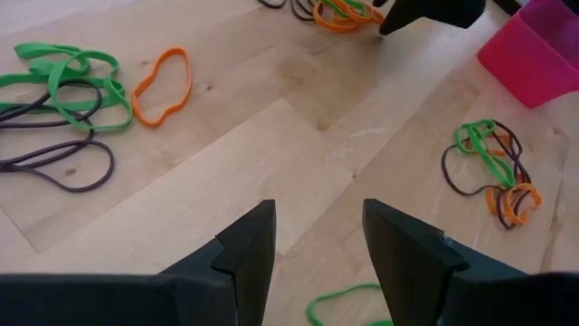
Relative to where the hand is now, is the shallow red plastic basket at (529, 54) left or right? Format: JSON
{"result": "right"}
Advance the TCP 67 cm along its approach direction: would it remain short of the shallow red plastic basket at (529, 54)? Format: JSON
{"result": false}
